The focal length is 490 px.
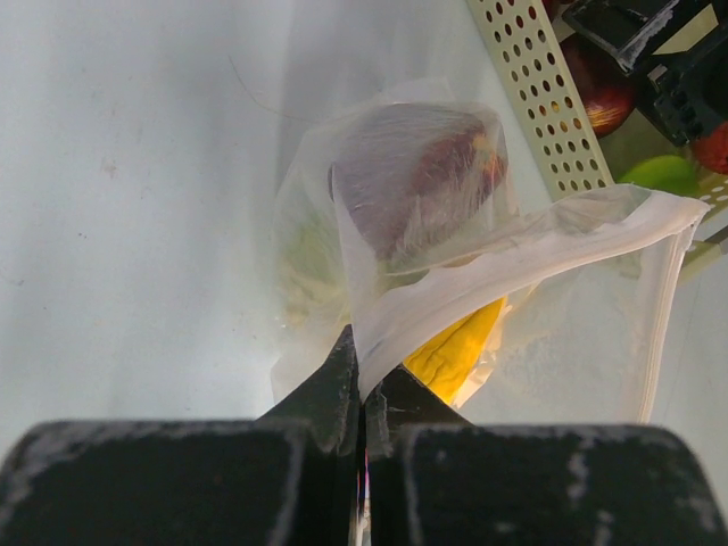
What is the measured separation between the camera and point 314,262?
346 millimetres

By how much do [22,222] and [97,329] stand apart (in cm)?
8.1

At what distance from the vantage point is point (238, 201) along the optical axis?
1.116 ft

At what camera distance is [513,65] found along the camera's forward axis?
346 mm

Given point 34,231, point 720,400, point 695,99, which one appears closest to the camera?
point 695,99

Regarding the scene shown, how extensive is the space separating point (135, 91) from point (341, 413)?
0.308 metres

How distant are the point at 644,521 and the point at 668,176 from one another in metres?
0.409

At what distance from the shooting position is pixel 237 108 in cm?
33.2

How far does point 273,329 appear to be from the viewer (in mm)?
357

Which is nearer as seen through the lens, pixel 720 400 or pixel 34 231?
pixel 34 231

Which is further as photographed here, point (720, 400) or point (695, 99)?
point (720, 400)

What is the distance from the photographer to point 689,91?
28.3 cm

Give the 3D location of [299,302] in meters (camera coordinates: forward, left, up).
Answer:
(0.355, 0.046, -0.021)

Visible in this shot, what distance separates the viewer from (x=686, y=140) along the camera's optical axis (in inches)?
12.42

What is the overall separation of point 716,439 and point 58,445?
0.599 metres

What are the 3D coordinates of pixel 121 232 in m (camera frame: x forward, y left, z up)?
(0.325, 0.161, 0.027)

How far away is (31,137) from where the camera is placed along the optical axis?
305 millimetres

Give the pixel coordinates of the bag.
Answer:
[568, 330]
